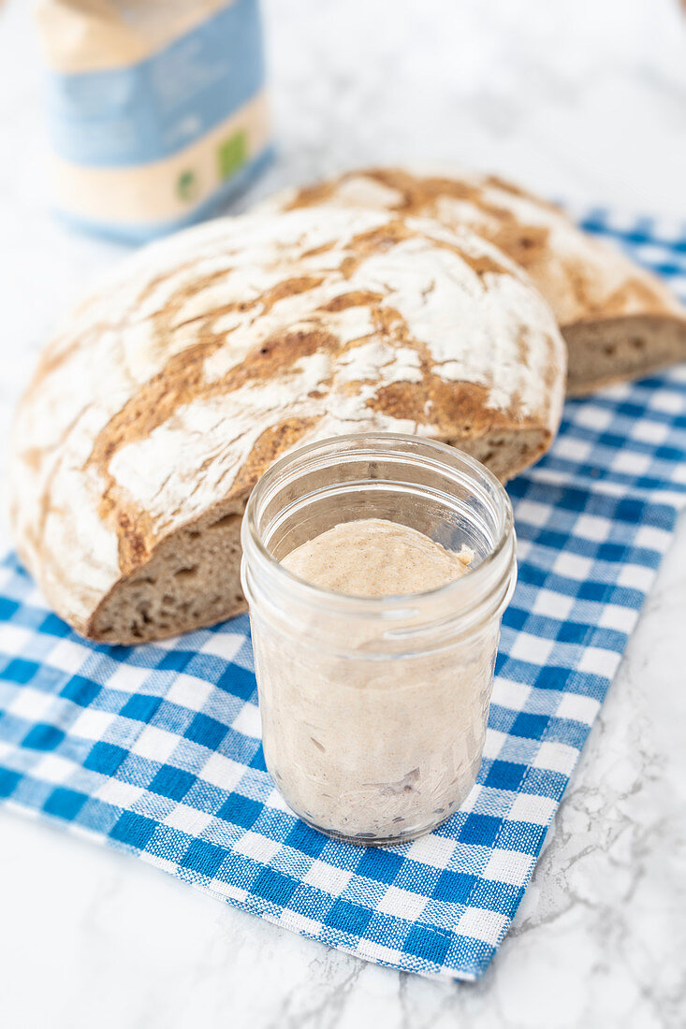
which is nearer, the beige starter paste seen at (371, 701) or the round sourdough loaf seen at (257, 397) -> beige starter paste
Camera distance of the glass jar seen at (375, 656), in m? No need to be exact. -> 0.45
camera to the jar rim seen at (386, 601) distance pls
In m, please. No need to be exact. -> 0.44
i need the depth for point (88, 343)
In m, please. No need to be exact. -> 0.62
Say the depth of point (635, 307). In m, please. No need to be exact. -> 0.70
